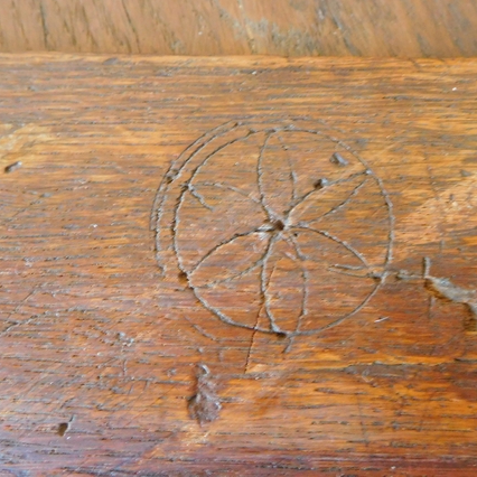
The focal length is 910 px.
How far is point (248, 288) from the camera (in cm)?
26.6
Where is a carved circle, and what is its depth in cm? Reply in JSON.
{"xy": [276, 226], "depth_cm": 27.1}
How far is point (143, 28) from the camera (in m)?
0.308
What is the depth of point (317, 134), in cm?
28.0
